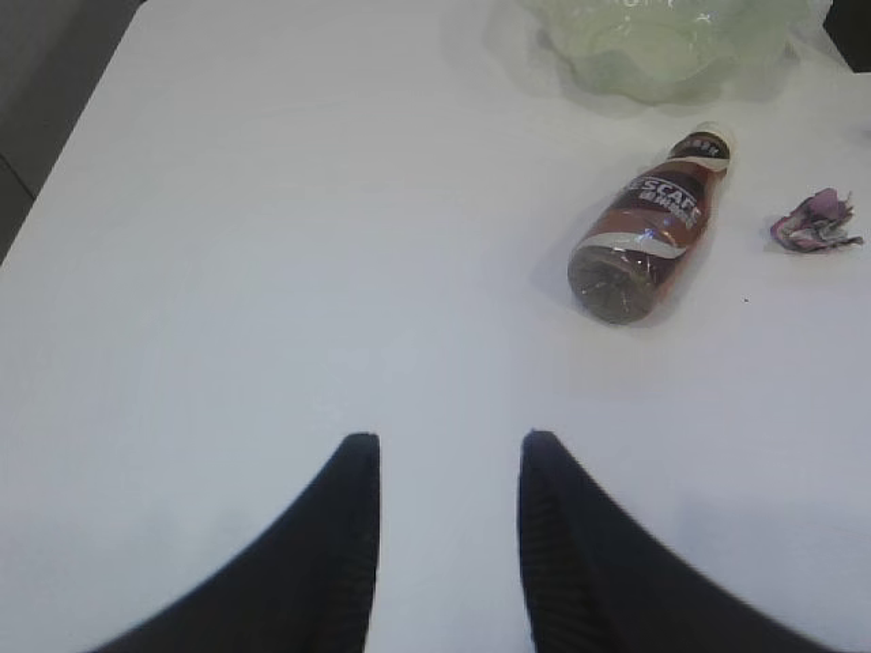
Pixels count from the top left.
Along where the gripper points, the separation between its tips and the bottle is twenty-five centimetres.
I need to move sideways to line up with the bottle, and the move is ten centimetres right.
